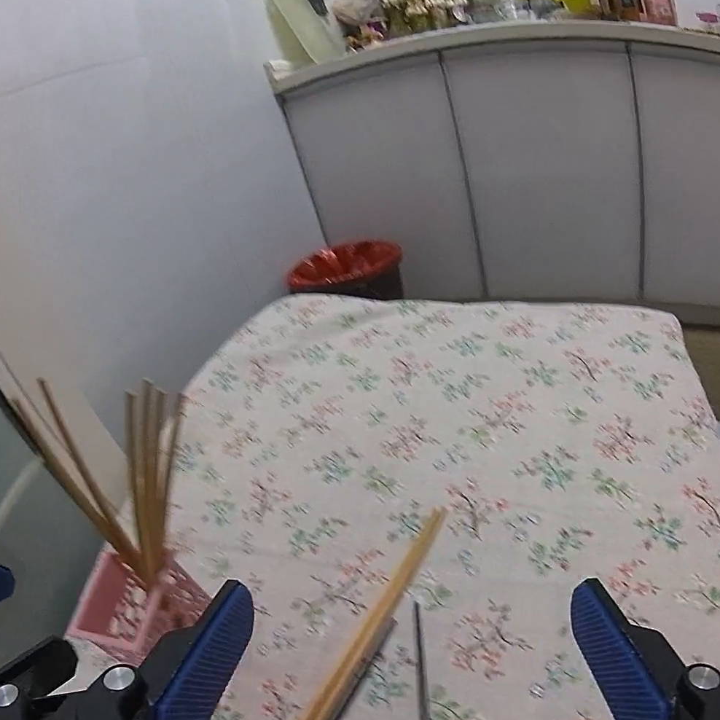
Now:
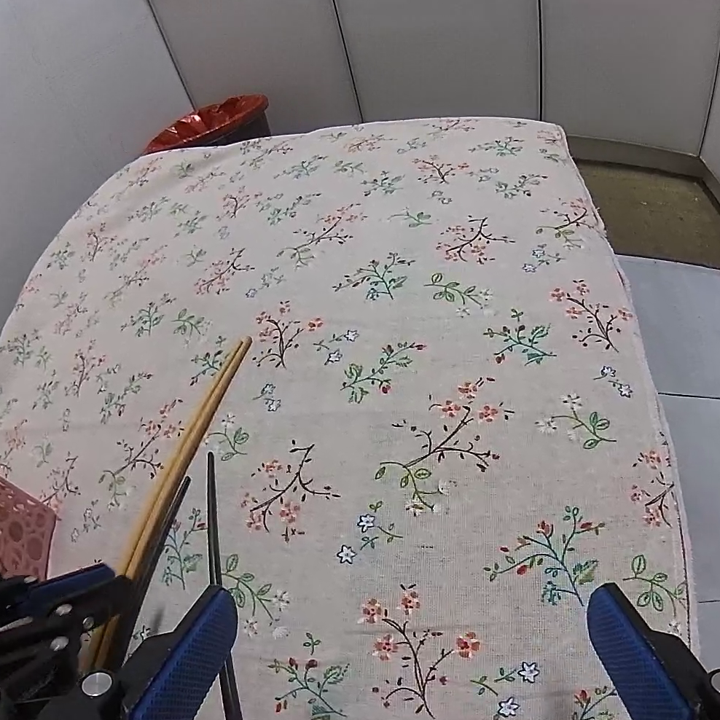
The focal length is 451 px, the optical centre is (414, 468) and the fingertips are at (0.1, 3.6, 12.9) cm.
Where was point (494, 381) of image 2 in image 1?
[644, 563]
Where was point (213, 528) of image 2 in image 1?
[421, 664]
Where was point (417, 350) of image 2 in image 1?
[587, 536]
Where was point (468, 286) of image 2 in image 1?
[621, 482]
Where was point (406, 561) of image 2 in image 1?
[583, 696]
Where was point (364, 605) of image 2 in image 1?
out of view
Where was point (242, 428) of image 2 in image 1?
[443, 585]
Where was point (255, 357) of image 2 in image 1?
[451, 526]
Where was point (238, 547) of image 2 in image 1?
[444, 681]
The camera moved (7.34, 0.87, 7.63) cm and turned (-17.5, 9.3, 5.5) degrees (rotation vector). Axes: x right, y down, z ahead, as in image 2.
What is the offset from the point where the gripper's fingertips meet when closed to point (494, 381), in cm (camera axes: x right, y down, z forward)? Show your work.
Same point in image 1: (644, 563)
Lens distortion: too large to triangulate
Estimated depth ≈ 23.7 cm
Right of the camera ≈ 4.3 cm
Down from the camera ≈ -4.7 cm
Offset = (right, down, depth) − fingertips = (4.3, -4.7, 23.7) − (0.1, 3.6, 12.9) = (4.2, -8.3, 10.8) cm
Is that point where the fingertips would close? no
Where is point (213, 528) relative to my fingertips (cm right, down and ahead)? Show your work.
Same point in image 1: (421, 664)
Lens distortion: too large to triangulate
Estimated depth ≈ 22.4 cm
Right of the camera ≈ -10.8 cm
Down from the camera ≈ 3.2 cm
Offset = (right, down, depth) − fingertips = (-10.8, 3.2, 22.4) − (0.1, 3.6, 12.9) = (-10.9, -0.4, 9.5) cm
Is that point where the fingertips would close? no
